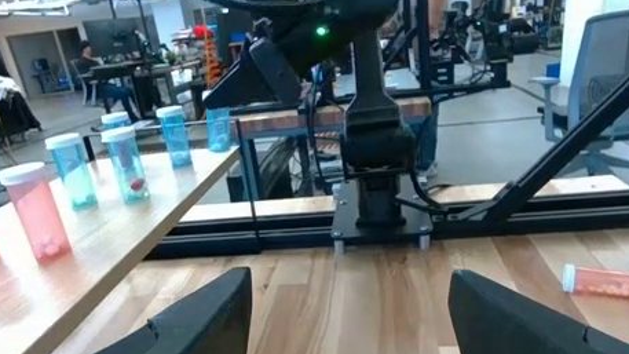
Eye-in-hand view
right shift needed to reach the pink-red medicine bottle at pixel (584, 280)? Answer yes or no.
Answer:
Yes.
What's the camera's distance to the pink-red medicine bottle at pixel (584, 280)? Reply in plain English.
Answer:
It's roughly 0.430 m from the lens.
